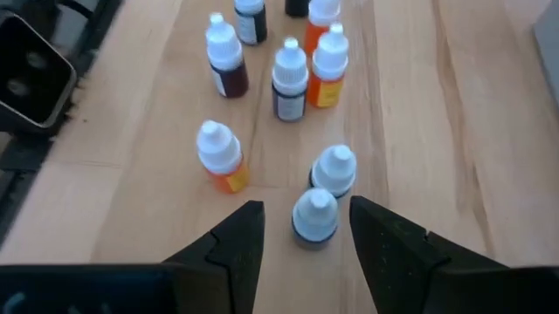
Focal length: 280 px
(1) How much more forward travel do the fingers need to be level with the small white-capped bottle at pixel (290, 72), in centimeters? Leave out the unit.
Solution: 4
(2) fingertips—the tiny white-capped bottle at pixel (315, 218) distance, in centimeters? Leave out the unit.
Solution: 1
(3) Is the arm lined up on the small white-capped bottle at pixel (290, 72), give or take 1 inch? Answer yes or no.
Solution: no
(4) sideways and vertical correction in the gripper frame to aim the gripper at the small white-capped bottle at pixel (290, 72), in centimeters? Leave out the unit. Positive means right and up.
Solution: -1, 5
